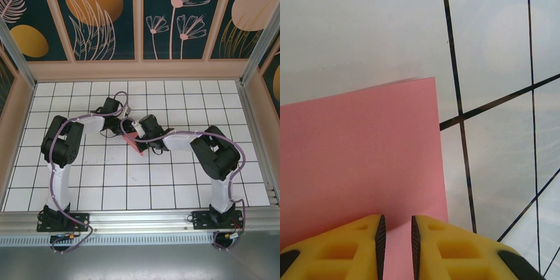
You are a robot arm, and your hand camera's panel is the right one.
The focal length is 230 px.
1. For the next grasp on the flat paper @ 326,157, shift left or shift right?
Left
